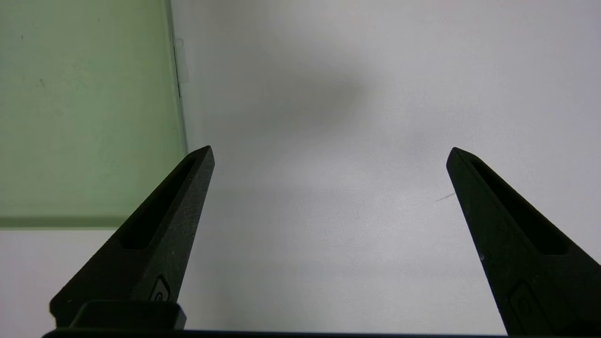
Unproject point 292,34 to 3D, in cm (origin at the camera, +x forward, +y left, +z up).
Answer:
(21.3, 0.7, 9.6)

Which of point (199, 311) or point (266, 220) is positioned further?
point (199, 311)

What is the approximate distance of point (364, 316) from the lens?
0.259 m

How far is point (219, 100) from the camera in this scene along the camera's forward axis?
226 mm

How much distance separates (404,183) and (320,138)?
7.3cm

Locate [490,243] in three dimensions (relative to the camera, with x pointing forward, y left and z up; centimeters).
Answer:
(8.6, -5.4, -2.1)

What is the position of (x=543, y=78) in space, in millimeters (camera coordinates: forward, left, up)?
(209, -166, 64)

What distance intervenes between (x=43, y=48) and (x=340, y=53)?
8.61 inches

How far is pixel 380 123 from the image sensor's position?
8.77 inches

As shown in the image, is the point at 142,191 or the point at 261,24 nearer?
the point at 261,24

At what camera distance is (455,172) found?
111 millimetres

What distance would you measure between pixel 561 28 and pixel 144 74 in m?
0.292

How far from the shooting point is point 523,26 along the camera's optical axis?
0.666 feet

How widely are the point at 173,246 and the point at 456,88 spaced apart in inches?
8.31

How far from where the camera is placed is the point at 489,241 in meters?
0.087

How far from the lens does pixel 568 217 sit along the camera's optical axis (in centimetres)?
22.9

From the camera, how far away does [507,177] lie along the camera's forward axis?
22.6cm

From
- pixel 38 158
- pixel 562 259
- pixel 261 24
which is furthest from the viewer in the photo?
pixel 38 158

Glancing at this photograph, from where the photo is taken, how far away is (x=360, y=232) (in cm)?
24.2

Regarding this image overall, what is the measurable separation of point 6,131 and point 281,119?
220 mm

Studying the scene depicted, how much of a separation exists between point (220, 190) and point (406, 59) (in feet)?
0.555

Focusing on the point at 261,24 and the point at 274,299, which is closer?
the point at 261,24

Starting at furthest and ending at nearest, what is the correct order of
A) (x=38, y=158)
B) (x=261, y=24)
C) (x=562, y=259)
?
(x=38, y=158) → (x=261, y=24) → (x=562, y=259)
